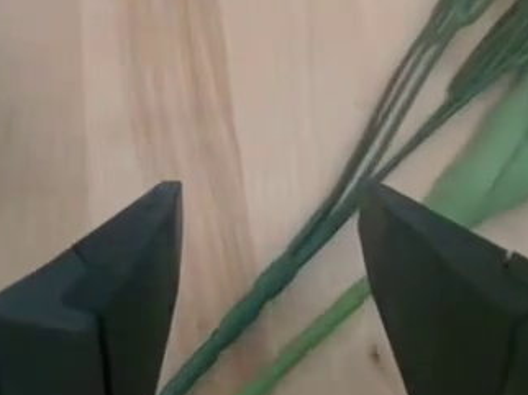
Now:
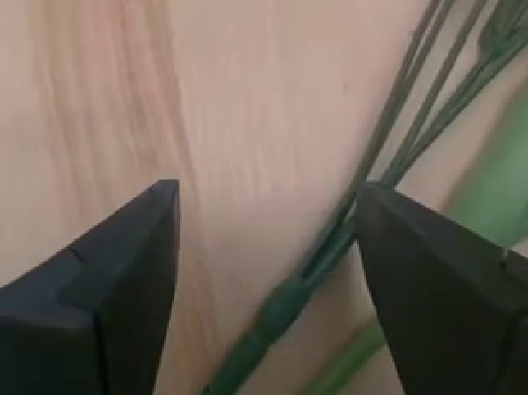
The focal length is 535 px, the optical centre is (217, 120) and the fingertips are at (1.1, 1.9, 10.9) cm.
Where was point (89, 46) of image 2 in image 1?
[164, 62]
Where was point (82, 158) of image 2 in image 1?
[158, 148]
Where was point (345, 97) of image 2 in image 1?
[357, 111]
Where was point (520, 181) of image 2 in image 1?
[482, 177]
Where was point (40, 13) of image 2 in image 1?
[127, 34]
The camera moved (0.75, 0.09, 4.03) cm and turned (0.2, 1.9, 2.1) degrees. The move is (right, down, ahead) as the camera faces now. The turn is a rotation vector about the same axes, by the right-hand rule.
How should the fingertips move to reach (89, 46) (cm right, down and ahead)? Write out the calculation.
Same point in image 1: (164, 62)
Lens distortion: small
With the camera's turn undone = (164, 62) rotated by (-0.2, -1.9, -2.1) degrees = (144, 66)
Parallax in x = 144 - 89 = 55 px
Pixels from centre = 144 - 217 = -73 px
Depth = (focal length * move right - pixels from centre * move ahead) / parallax = (535 * 0.75 - (-73) * 4.03) / 55 = (401.25 - (-294.19)) / 55 = 695.44 / 55 = 12.6 cm
Right of the camera = (x - centre x) * depth / focal length = (89 - 217) * 12.6 / 535 = -3.0 cm
Down from the camera = (y - centre y) * depth / focal length = (46 - 120) * 12.6 / 535 = -1.7 cm
Offset = (right, down, depth) - fingertips = (-3.0, -1.7, 12.6) - (1.1, 1.9, 10.9) = (-4.1, -3.6, 1.7) cm
Between the fingers? no
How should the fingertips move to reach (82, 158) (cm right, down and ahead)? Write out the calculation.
Same point in image 1: (158, 148)
Lens distortion: small
With the camera's turn undone = (158, 148) rotated by (-0.2, -1.9, -2.1) degrees = (141, 152)
Parallax in x = 141 - 82 = 59 px
Pixels from centre = 141 - 217 = -76 px
Depth = (focal length * move right - pixels from centre * move ahead) / parallax = (535 * 0.75 - (-76) * 4.03) / 59 = (401.25 - (-306.28)) / 59 = 707.53 / 59 = 12.0 cm
Right of the camera = (x - centre x) * depth / focal length = (82 - 217) * 12.0 / 535 = -3.0 cm
Down from the camera = (y - centre y) * depth / focal length = (158 - 120) * 12.0 / 535 = 0.9 cm
Offset = (right, down, depth) - fingertips = (-3.0, 0.9, 12.0) - (1.1, 1.9, 10.9) = (-4.1, -1.0, 1.1) cm
Between the fingers? maybe
